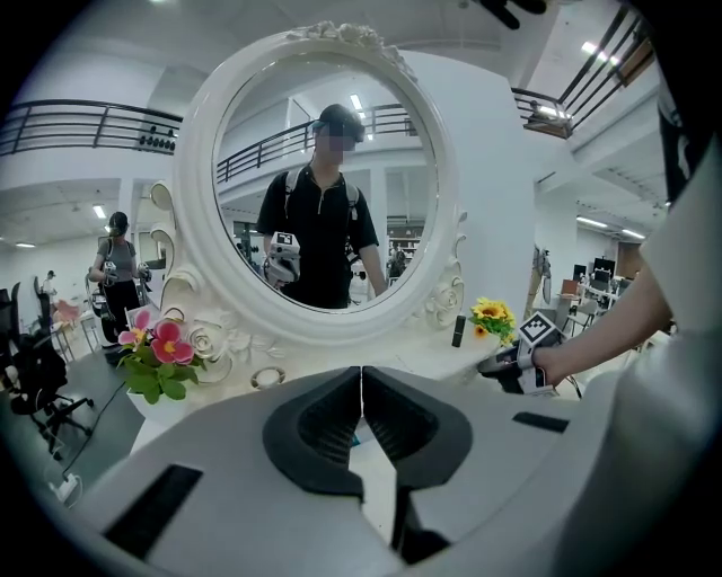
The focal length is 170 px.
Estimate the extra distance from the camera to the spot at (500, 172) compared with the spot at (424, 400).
43.6 cm farther.

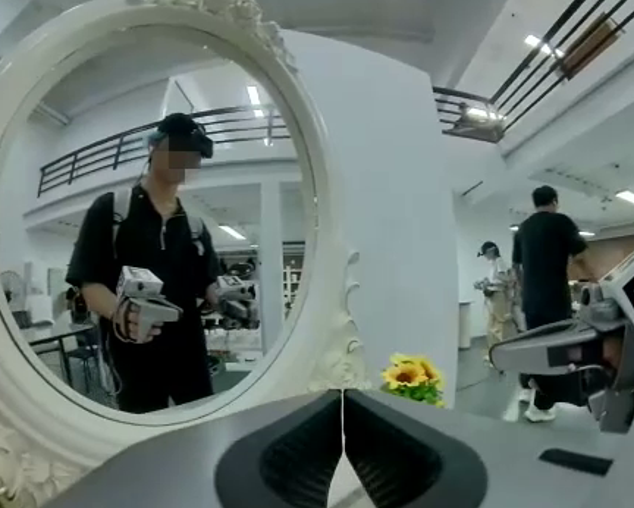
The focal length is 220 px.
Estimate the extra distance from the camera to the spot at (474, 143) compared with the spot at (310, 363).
206.4 cm farther.

